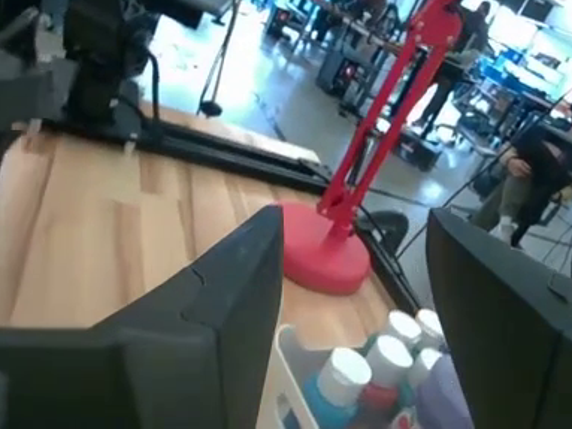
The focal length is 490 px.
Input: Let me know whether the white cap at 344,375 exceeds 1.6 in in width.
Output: No.
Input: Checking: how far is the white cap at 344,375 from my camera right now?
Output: 27.9 cm.
